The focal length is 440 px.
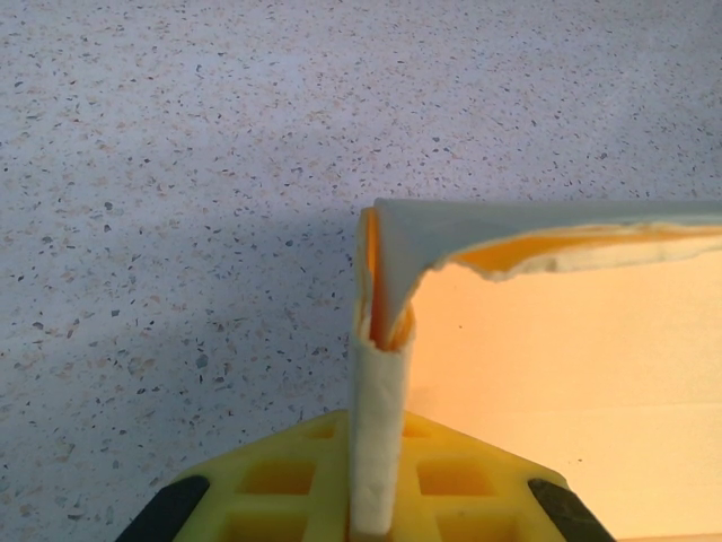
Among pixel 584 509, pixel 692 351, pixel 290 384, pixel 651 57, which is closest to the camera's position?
pixel 584 509

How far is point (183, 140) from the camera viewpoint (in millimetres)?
216

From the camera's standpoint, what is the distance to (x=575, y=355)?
0.10m

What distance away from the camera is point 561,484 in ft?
0.20

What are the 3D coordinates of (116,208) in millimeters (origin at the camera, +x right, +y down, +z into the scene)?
(-106, -27, 190)

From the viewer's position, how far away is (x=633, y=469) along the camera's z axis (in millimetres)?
113

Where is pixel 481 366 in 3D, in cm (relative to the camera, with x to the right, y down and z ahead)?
(2.6, 2.1, 9.6)

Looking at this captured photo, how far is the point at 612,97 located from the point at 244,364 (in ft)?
0.99

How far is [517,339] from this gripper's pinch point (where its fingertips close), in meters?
0.04

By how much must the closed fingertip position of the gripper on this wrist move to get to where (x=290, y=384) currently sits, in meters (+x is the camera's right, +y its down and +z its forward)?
(-0.028, 0.009, 0.072)

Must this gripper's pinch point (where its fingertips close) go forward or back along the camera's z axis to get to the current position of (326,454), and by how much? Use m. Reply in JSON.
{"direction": "back", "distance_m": 0.023}

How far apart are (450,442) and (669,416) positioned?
0.07 meters

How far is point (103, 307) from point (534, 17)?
1.195 feet

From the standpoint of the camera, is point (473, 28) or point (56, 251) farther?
point (473, 28)

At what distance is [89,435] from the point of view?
5.70 inches

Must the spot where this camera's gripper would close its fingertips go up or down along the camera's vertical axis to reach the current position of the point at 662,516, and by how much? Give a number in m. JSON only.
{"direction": "down", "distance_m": 0.034}

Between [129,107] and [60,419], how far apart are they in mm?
153

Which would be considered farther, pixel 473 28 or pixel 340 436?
pixel 473 28

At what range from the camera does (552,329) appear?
0.309 ft

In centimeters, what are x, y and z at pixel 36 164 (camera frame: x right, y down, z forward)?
(-14.5, -4.7, 19.4)

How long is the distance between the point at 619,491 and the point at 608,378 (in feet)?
0.12

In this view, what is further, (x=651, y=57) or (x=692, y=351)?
(x=651, y=57)

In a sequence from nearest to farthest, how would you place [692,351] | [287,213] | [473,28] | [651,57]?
1. [692,351]
2. [287,213]
3. [473,28]
4. [651,57]

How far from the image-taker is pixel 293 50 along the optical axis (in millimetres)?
268

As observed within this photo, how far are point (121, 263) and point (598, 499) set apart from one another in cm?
18.3

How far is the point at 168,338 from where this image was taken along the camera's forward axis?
6.52 inches

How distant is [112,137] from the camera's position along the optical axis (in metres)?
0.21
